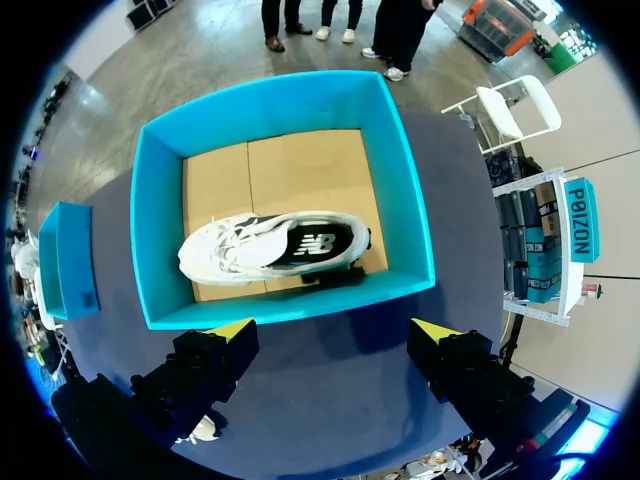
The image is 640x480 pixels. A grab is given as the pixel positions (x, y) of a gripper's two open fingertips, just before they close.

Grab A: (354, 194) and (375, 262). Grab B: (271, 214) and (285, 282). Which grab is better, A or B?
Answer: B

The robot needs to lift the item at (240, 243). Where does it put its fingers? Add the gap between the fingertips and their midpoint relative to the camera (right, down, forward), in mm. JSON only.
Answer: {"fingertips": [[262, 215], [270, 286]], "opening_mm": 87, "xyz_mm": [-82, 6, 247]}

